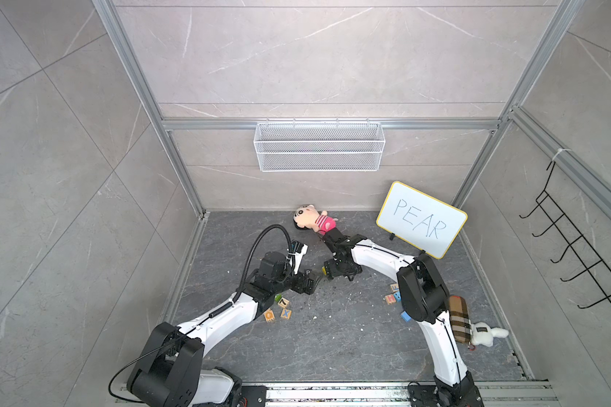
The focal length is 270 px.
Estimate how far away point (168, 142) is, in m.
0.97
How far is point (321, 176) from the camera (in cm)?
112.6
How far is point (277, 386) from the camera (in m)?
0.78
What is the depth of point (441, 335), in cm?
61.0
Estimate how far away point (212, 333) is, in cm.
48.5
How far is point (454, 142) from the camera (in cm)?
100.9
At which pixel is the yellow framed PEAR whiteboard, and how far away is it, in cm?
(434, 226), 101.9 cm
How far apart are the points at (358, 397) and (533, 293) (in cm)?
64.1
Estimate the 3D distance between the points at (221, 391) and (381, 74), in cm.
97.7
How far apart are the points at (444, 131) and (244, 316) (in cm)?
92.6
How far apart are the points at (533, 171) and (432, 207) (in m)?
0.31
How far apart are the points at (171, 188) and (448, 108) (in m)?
1.06
